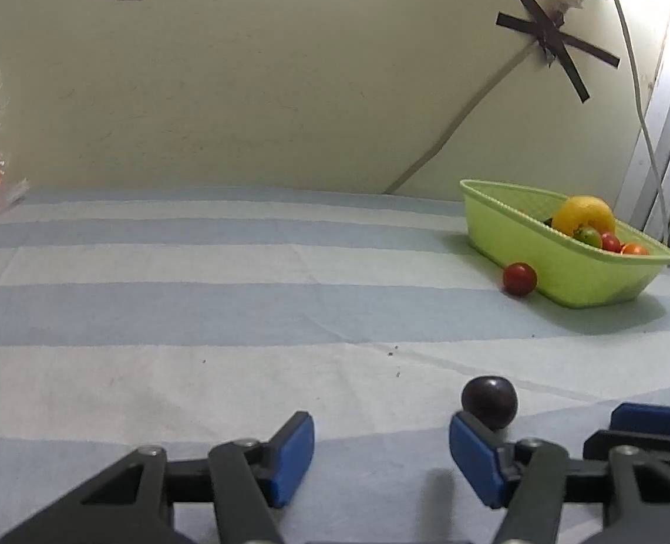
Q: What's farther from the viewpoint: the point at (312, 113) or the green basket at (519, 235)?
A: The point at (312, 113)
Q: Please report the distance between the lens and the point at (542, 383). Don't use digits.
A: Twenty-two centimetres
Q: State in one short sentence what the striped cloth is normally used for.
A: It is used to cover a surface such as a table or bed.
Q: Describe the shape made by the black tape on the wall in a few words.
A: A star-like cross
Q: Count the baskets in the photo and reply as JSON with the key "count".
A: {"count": 1}
